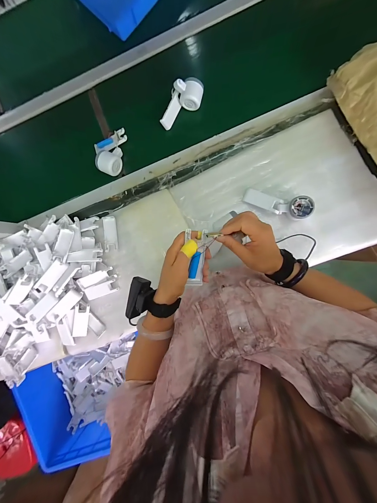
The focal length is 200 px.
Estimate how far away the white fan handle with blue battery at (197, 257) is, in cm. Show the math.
Endpoints: (190, 230), (192, 285)
Real size ~ 9.9 cm
Size in pixels = sqrt((192 - 190)**2 + (285 - 230)**2) = 55 px
Distance = focal length * real size / size in pixels = 200 * 9.9 / 55 = 36.0 cm
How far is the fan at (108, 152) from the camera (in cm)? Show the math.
Endpoints: (121, 128), (113, 176)
Real size ~ 14.5 cm
Size in pixels = sqrt((121 - 113)**2 + (176 - 128)**2) = 49 px
Distance = focal length * real size / size in pixels = 200 * 14.5 / 49 = 59.2 cm
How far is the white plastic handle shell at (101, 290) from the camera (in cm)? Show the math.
Endpoints: (85, 296), (117, 284)
Real size ~ 10.3 cm
Size in pixels = sqrt((117 - 85)**2 + (296 - 284)**2) = 34 px
Distance = focal length * real size / size in pixels = 200 * 10.3 / 34 = 60.6 cm
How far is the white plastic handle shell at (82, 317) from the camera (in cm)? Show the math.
Endpoints: (83, 302), (78, 337)
Real size ~ 10.7 cm
Size in pixels = sqrt((83 - 78)**2 + (337 - 302)**2) = 35 px
Distance = focal length * real size / size in pixels = 200 * 10.7 / 35 = 61.1 cm
